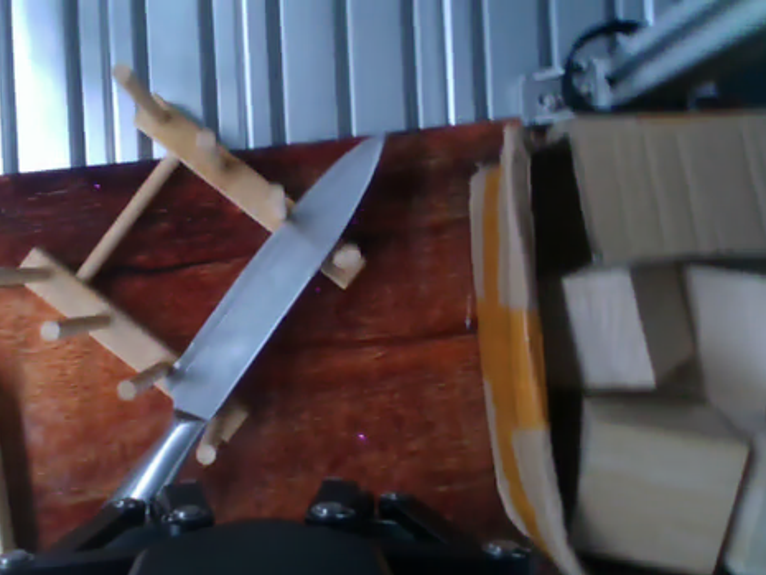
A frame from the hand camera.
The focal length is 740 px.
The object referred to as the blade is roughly 0.19 m long.
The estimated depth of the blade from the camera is 0.42 m.
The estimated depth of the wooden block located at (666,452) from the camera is 0.30 m.
